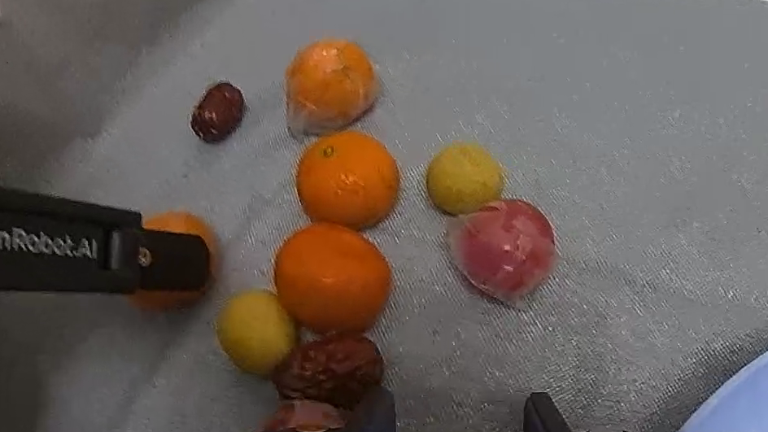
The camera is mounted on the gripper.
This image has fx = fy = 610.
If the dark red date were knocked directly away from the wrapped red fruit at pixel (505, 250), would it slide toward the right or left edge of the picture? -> left
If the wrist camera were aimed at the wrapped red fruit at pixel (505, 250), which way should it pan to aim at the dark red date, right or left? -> left
